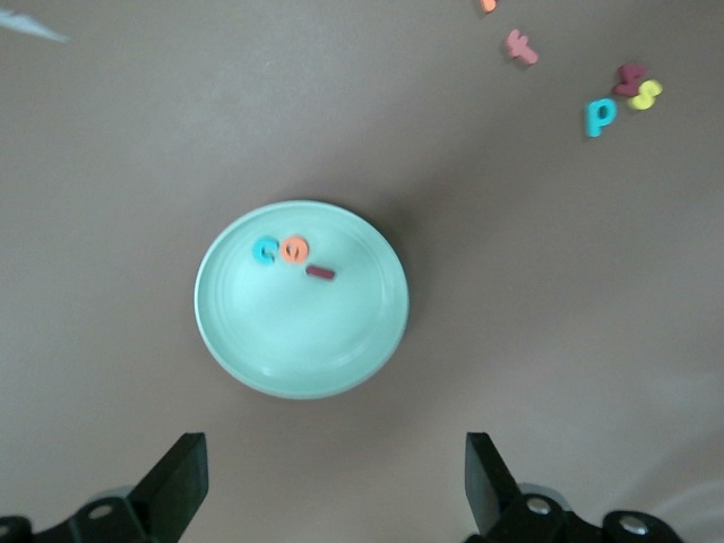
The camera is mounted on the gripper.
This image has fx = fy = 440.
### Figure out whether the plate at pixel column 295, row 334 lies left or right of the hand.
Left

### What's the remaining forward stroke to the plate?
Roughly 10.7 inches

